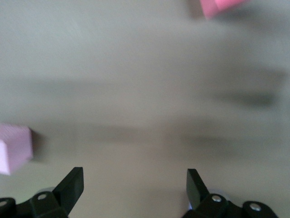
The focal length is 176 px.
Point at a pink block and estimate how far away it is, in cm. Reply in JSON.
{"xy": [13, 147], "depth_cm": 30.6}
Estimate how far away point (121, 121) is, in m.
0.325
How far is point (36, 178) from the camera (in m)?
0.374
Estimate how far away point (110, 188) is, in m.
0.369
